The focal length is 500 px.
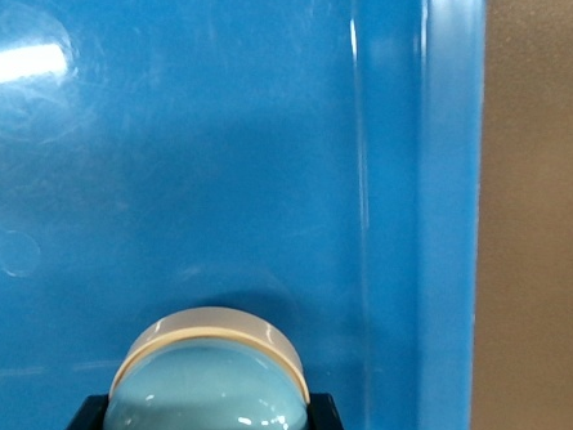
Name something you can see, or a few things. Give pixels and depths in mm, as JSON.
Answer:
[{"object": "tray floor", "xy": [214, 116], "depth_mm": 147}, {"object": "blue bell", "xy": [206, 426], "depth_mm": 115}]

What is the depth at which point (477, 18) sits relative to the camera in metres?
0.115

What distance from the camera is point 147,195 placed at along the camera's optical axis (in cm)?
15.2

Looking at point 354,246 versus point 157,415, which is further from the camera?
point 354,246

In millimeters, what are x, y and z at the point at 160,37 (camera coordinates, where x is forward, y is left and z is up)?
(141, 36, 50)

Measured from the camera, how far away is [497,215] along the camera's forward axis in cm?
15.9

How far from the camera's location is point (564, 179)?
157mm

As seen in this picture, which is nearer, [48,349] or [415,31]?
[415,31]

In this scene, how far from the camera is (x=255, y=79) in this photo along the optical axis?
5.68 inches

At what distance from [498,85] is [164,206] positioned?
0.105m

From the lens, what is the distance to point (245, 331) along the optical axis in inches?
5.30

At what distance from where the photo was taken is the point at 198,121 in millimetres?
147

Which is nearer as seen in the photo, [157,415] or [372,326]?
[157,415]

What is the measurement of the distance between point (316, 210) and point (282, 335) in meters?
0.039

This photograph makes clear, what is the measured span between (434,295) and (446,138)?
0.132 ft

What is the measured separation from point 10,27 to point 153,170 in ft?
0.190

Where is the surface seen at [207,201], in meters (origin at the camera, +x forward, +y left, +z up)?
(0.153, 0.024, 0.004)

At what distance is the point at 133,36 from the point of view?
14.1 centimetres
